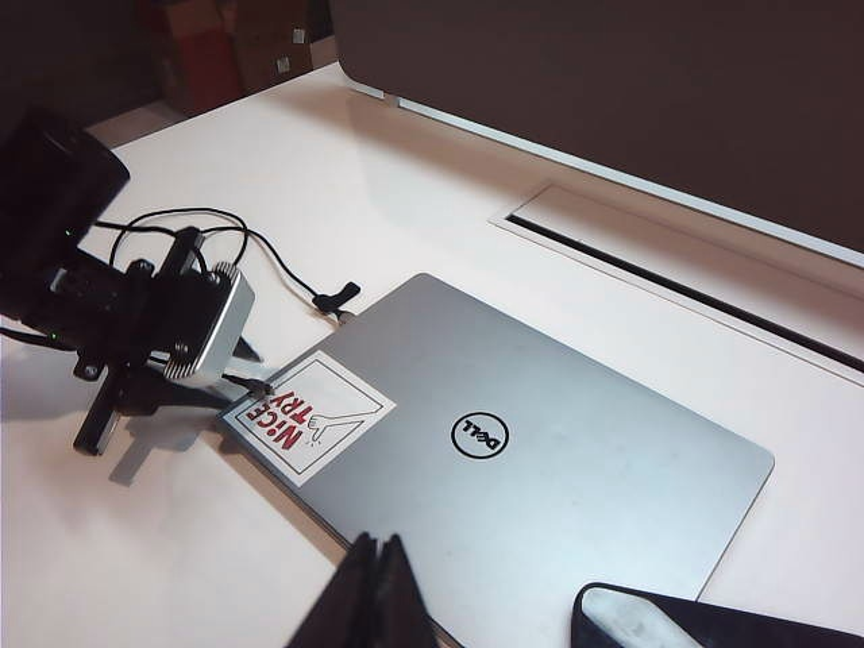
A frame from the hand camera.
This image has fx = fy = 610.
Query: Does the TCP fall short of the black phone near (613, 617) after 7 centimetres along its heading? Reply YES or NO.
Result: YES.
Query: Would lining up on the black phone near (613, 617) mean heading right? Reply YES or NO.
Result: YES.
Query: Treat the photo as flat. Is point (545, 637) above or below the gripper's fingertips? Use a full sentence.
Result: Point (545, 637) appears below the gripper's fingertips in the photo.
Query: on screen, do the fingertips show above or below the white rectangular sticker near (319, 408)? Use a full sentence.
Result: The fingertips appear below the white rectangular sticker near (319, 408) in the photo.
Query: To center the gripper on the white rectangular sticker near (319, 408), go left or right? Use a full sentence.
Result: With the gripper as reference, the white rectangular sticker near (319, 408) sits to the left.
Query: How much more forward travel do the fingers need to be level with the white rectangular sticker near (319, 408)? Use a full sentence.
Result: The approach-axis offset between the TCP and the white rectangular sticker near (319, 408) is 28.9 centimetres.
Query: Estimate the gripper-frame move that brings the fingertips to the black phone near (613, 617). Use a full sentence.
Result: The gripper should go 9.9 centimetres to the right, 22.7 centimetres down and 14.0 centimetres forward.
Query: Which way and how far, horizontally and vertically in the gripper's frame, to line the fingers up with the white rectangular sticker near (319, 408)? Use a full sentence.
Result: It's 8.6 centimetres to the left and 20.9 centimetres down in the gripper's frame.
